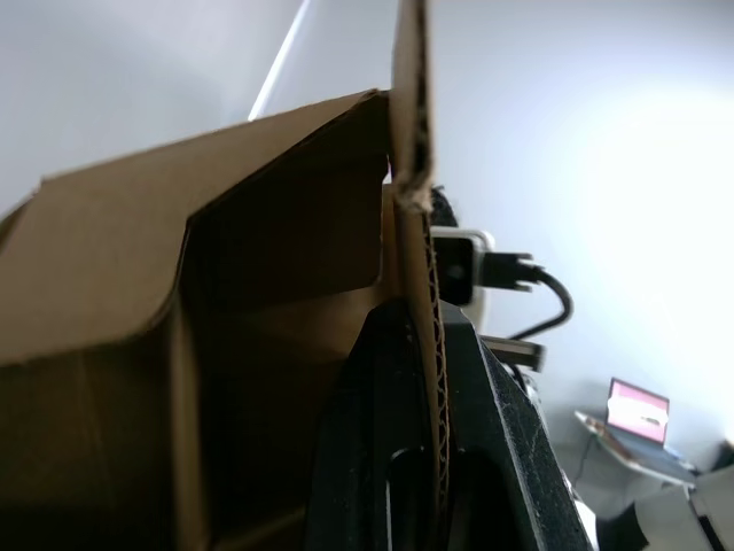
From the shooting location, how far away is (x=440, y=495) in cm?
6.1

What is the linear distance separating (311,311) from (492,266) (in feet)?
0.460

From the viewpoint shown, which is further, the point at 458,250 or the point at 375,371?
the point at 458,250

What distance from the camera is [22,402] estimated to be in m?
0.090

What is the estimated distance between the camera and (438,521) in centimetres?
6.3

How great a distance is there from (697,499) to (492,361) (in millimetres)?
347

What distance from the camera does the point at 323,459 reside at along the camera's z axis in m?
0.061

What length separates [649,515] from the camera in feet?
1.090

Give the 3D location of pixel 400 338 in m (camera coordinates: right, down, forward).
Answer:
(0.006, 0.011, 0.074)

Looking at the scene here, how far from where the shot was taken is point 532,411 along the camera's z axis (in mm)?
68

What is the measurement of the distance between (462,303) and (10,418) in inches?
7.87

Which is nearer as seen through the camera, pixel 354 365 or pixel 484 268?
pixel 354 365

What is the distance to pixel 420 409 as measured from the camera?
2.53 inches

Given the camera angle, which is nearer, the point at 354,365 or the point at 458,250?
the point at 354,365

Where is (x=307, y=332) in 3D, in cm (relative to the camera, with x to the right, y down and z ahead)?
(-1.7, 1.7, 13.2)

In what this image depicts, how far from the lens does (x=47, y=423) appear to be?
92 millimetres

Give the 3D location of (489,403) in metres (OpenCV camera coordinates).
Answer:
(0.017, 0.019, 0.064)

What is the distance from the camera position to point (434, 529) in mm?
64

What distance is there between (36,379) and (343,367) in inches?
2.54

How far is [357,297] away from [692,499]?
1.087ft
